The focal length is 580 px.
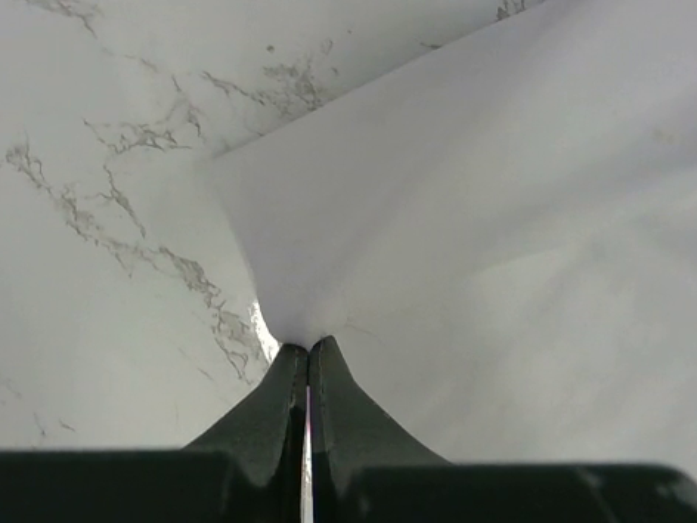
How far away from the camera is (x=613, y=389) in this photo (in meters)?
0.277

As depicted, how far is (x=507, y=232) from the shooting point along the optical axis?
10.53 inches

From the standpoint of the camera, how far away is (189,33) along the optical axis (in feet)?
0.854

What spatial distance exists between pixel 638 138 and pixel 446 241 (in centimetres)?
9.5

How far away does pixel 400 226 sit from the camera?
0.267 meters

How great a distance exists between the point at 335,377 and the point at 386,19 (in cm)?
20.1

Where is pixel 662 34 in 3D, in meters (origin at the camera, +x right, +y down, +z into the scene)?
(0.136, -0.098, 0.260)

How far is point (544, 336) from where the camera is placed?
274 mm

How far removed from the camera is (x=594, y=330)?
10.81 inches

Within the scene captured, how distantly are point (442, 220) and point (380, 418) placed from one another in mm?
184

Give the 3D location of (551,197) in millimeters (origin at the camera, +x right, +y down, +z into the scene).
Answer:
(90, -29, 264)

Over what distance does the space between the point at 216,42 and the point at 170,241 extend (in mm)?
93

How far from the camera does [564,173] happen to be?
0.863 ft

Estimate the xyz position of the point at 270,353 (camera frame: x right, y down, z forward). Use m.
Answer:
(-0.037, 0.044, 0.271)

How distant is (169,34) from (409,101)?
0.371ft

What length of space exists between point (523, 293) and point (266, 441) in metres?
0.213

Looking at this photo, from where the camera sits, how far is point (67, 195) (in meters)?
0.263

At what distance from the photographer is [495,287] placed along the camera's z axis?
272 millimetres
